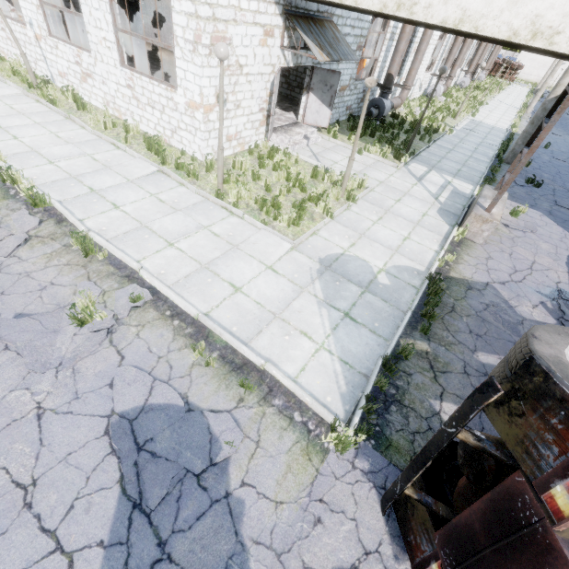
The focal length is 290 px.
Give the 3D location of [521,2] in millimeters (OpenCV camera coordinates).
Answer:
(4827, -5742, 5977)

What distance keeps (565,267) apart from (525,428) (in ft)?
31.3

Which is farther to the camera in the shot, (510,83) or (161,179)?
(510,83)

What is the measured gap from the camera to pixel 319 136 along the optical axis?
13167 millimetres

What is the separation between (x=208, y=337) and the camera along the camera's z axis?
16.7 ft

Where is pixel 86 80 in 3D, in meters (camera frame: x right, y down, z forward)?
(-7.74, -7.95, 11.47)

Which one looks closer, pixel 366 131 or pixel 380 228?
pixel 380 228

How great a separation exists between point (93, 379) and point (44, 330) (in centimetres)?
125

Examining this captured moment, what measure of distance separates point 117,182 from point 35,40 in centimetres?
1003

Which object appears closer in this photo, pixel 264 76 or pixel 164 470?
pixel 164 470

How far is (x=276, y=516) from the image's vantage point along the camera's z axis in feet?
11.5

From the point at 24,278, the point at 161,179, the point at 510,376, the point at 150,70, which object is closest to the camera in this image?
the point at 510,376

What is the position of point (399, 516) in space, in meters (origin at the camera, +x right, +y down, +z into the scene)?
(1.40, 2.83, 3.60)

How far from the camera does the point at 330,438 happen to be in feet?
13.6

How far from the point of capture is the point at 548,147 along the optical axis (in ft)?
64.8

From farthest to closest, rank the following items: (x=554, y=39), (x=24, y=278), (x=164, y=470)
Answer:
(x=554, y=39) → (x=24, y=278) → (x=164, y=470)

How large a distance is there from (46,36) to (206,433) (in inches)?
639

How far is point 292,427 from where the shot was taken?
168 inches

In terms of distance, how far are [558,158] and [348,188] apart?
17607 millimetres

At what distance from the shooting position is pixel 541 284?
798 cm

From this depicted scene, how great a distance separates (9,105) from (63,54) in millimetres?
2962

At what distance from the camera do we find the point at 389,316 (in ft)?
20.3

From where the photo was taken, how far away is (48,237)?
6190 millimetres
